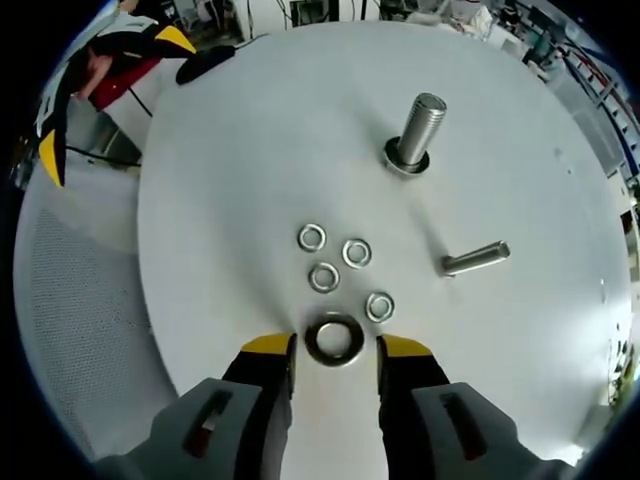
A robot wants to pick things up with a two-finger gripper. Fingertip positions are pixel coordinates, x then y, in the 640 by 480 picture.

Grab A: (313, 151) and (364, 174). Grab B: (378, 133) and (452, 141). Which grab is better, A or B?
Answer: B

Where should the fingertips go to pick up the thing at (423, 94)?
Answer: [[391, 120], [443, 152]]

